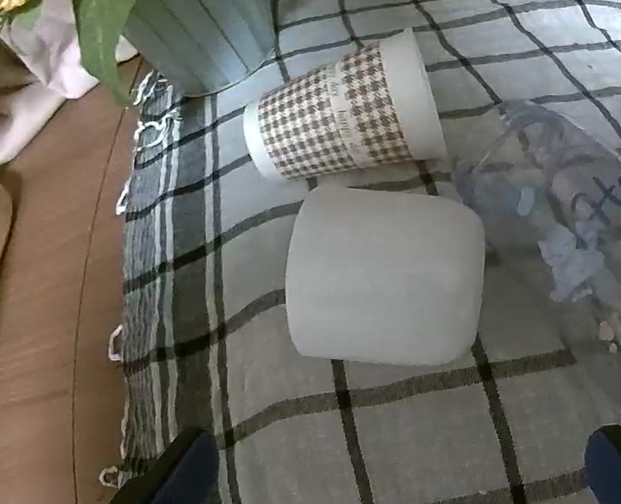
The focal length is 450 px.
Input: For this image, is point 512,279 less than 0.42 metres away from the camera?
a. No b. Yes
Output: b
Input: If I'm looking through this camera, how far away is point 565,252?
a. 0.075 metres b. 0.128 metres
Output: b
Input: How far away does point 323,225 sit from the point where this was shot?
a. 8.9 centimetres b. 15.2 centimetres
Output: b
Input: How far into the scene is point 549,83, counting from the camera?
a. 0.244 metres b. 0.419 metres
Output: a
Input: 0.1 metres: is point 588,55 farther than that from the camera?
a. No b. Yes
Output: b
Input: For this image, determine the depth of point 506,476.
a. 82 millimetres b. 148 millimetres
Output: b
